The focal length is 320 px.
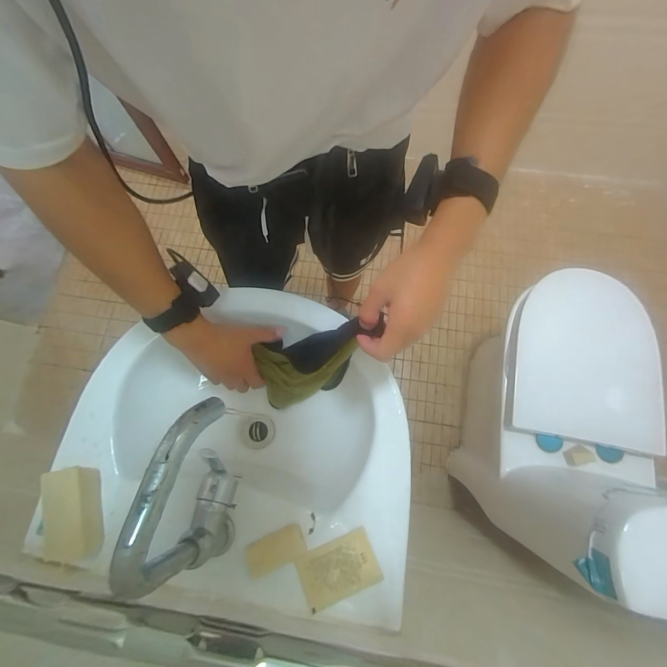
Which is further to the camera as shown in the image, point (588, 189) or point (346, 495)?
point (588, 189)

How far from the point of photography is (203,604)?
39.7 centimetres

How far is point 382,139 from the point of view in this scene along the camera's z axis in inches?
15.52

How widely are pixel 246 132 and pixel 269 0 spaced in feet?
0.342

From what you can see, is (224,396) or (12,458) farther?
(12,458)

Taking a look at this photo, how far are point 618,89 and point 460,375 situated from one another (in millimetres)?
1195

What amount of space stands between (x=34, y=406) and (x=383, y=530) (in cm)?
163.8

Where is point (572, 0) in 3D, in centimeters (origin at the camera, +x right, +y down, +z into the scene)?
(18.8, -26.3, 25.6)

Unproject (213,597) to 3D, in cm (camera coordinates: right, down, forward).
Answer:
(-14.9, 32.9, 40.4)

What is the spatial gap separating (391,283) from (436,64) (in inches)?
7.76

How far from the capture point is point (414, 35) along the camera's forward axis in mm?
267

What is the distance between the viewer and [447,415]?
1254 millimetres

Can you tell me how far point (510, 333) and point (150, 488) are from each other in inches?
35.72

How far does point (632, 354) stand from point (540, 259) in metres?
0.715

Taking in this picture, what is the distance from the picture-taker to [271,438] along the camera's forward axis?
0.579 meters

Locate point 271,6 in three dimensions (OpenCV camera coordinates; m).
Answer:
(-0.040, -0.207, 0.205)

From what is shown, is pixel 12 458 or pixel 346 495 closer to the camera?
pixel 346 495

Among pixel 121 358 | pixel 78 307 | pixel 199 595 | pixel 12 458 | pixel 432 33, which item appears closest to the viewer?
pixel 432 33

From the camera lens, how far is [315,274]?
903 mm

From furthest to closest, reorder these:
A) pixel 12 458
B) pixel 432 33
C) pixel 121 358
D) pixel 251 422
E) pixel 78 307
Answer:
pixel 78 307 > pixel 12 458 > pixel 251 422 > pixel 121 358 > pixel 432 33

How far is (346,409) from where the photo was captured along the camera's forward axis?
0.532 metres

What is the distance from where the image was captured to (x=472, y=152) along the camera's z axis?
30.8 cm

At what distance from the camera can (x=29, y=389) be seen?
1.372m
